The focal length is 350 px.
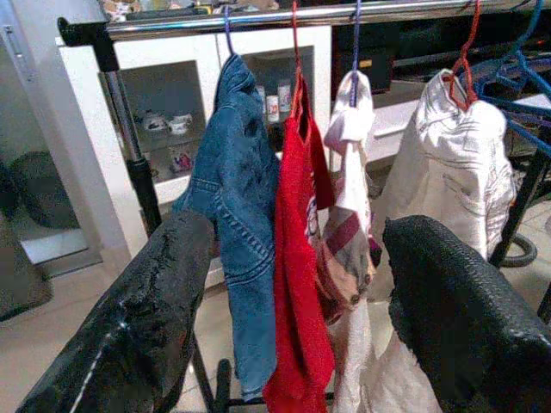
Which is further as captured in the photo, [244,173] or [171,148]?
[171,148]

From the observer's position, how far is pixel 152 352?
6.4 centimetres

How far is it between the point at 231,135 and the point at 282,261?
0.460 feet

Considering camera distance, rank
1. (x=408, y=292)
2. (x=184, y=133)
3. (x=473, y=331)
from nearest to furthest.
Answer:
(x=473, y=331), (x=408, y=292), (x=184, y=133)

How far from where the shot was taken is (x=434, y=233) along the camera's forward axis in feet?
0.266

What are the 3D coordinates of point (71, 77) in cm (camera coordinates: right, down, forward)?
(-44.9, -27.4, 76.1)

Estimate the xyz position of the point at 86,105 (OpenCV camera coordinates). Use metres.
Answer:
(-0.435, -0.223, 0.795)

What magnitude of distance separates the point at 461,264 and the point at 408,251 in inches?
0.68

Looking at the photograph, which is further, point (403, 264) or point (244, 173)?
point (244, 173)

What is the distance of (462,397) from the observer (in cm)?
6.8

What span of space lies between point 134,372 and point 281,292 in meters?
0.315

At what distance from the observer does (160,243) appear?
7.6 centimetres

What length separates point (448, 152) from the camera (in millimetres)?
415

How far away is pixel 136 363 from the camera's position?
0.061m

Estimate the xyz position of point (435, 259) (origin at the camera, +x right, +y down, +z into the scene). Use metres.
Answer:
(0.035, 0.012, 0.076)

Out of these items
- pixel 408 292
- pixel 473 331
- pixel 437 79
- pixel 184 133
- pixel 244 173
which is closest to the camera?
pixel 473 331

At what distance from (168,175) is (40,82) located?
0.473 metres

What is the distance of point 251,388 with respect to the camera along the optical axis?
1.221 feet

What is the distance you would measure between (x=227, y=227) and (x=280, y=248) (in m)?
0.056

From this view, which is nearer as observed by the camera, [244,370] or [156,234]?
[156,234]

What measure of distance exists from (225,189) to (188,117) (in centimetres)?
74.0

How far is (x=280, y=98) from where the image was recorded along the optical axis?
42.92 inches

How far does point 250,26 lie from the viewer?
39.4 cm
